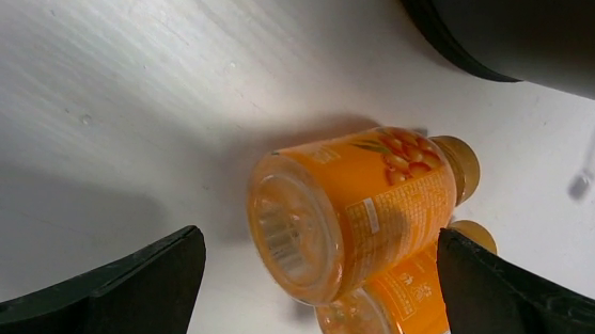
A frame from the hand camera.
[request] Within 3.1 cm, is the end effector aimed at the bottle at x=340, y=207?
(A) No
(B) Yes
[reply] B
